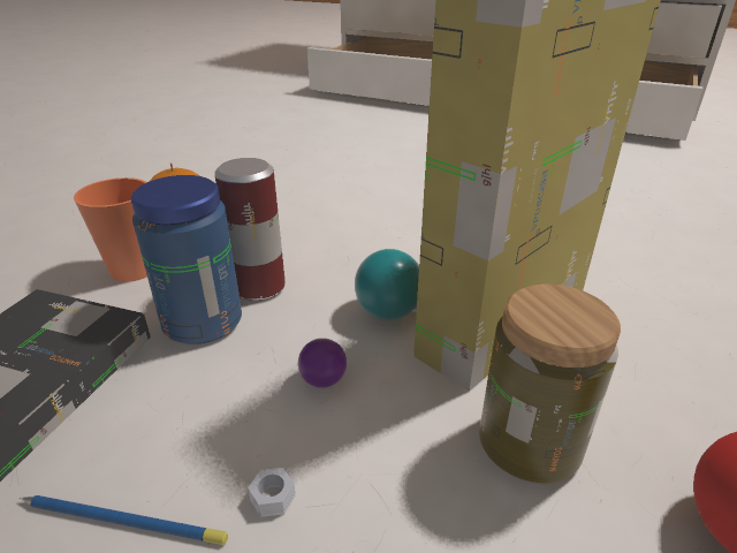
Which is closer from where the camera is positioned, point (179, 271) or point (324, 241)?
point (179, 271)

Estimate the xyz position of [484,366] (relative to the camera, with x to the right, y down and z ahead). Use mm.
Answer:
(94, 74, 435)

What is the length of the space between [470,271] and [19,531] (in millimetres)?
337

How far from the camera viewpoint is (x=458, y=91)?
329 mm

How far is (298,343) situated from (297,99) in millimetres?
824

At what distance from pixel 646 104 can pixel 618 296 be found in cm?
52.1

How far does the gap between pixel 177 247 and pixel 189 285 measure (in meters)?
0.037

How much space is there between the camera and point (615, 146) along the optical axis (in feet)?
1.486

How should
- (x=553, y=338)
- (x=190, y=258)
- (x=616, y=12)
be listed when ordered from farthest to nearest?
(x=190, y=258) > (x=616, y=12) > (x=553, y=338)

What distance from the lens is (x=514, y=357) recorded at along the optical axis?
0.319 m

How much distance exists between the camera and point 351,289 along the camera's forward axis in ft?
1.824

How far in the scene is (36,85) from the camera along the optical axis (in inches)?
50.01

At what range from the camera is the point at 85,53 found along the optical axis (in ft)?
5.233

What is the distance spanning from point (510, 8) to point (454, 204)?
0.125 metres

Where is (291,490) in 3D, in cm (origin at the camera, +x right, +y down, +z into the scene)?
(-5.0, 13.9, 34.6)

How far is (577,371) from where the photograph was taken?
1.002 feet

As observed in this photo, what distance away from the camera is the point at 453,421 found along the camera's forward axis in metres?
0.408

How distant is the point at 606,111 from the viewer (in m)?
0.409

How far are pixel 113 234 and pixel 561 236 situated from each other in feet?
1.385

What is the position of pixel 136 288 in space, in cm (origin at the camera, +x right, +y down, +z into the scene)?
(-24.2, 1.3, 55.8)

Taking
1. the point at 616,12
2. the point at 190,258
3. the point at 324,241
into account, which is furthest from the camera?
the point at 324,241

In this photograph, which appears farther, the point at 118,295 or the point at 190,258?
the point at 118,295

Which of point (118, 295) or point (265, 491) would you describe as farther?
point (118, 295)
